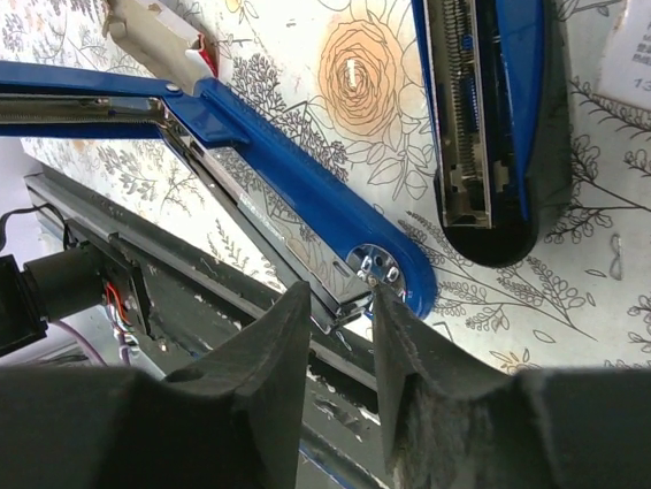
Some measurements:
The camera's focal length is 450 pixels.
Do you think the surface at (6, 101) or the surface at (650, 91) is closer to the camera? -> The surface at (650, 91).
Tell which is farther away: the surface at (565, 172) or the surface at (130, 326). -> The surface at (130, 326).
For this image, is the camera closer to the surface at (559, 140) or not, when compared with the surface at (491, 302)? -> Yes.
